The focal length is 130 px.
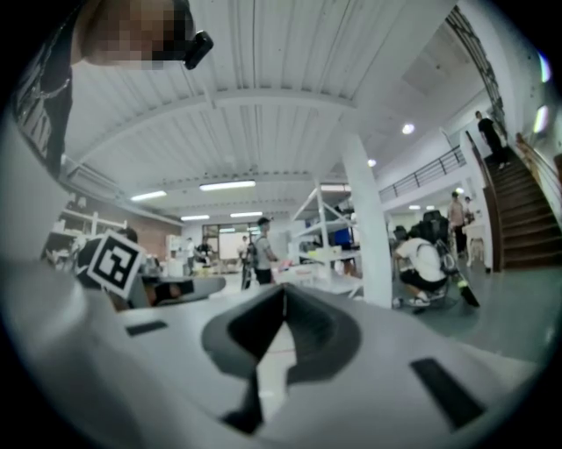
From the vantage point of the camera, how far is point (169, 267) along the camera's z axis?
416.0 centimetres

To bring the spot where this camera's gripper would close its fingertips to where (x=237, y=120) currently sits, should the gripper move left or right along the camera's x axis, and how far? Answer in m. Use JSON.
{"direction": "left", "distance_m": 0.643}

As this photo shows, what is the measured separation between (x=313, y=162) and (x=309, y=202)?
4.123ft

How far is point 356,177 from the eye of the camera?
143.8 cm

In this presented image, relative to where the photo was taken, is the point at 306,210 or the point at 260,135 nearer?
the point at 260,135

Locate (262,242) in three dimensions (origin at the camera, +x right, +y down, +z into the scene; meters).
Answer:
(-0.354, 0.349, 2.002)

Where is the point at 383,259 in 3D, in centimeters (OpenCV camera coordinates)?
(107.3, 42.8, 121.1)

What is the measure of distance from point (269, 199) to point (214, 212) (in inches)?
81.48

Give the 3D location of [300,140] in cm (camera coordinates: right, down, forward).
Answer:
(26.7, -134.4, 202.1)

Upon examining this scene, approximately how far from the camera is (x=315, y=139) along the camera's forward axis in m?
2.020

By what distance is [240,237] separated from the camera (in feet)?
17.373

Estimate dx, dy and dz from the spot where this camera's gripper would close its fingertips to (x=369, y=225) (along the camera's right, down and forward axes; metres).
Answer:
(0.917, 0.010, 1.174)

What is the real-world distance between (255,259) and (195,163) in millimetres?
2194

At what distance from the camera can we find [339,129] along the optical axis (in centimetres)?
162.9

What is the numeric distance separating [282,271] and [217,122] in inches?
100.18

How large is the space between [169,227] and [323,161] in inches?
254.11

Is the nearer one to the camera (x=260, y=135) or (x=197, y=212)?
(x=260, y=135)

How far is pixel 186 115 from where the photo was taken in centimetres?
119.4

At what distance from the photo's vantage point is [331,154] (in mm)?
2043

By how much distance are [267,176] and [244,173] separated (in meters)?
0.531

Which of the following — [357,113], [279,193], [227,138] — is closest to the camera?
[357,113]

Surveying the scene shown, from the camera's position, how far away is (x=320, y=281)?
6.119 feet

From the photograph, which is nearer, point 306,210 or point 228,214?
point 306,210

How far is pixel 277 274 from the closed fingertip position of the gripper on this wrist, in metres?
2.076

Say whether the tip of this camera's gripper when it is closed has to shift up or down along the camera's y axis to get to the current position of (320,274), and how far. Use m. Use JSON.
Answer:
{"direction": "down", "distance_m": 0.928}

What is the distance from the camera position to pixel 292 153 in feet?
7.647

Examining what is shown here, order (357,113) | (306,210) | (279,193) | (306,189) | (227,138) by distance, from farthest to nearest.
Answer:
(279,193) > (306,189) > (306,210) > (227,138) > (357,113)
